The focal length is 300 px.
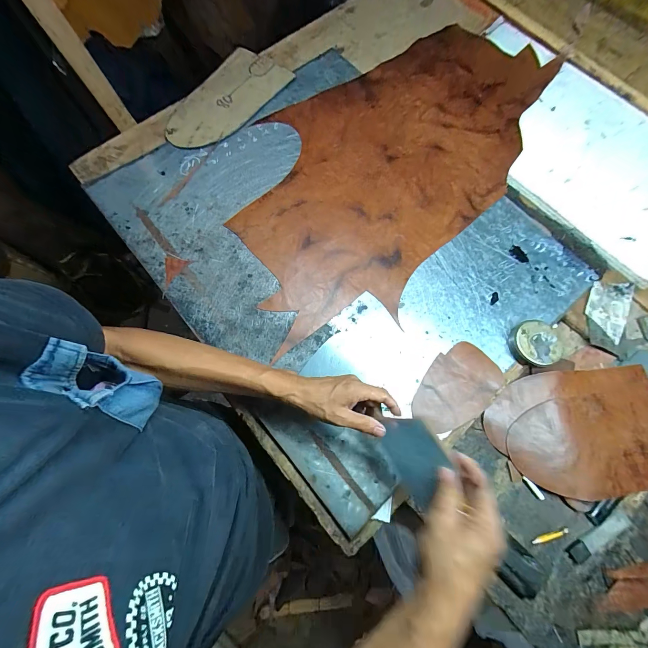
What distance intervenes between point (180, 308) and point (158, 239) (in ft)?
0.487

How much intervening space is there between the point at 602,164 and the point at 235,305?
77.3cm

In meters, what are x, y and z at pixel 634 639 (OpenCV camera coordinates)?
(0.458, 0.465, 0.435)

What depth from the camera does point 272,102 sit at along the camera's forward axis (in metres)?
0.628

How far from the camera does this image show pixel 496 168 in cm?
59.0

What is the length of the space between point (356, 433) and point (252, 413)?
0.164 m

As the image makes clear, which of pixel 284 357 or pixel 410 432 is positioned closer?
pixel 410 432

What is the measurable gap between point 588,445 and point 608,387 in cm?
10.9

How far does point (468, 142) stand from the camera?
603mm

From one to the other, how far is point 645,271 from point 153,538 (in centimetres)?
81.2

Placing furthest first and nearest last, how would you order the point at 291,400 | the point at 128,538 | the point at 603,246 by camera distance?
the point at 603,246, the point at 291,400, the point at 128,538

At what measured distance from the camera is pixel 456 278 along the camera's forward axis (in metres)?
0.539

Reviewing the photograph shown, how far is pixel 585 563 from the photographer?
44.1cm

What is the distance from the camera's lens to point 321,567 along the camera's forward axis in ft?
3.975

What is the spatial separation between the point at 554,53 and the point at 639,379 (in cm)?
69.0

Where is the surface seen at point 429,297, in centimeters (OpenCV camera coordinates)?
(18.7, -4.8, 52.7)

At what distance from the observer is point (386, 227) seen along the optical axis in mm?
563

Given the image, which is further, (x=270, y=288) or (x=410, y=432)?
(x=270, y=288)

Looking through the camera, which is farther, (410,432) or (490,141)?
(490,141)

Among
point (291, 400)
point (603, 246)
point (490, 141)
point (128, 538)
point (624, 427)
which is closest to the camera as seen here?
point (128, 538)

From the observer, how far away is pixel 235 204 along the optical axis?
22.56 inches

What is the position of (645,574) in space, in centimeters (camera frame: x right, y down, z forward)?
(49.3, 38.5, 45.3)

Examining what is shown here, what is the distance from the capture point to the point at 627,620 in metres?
0.439
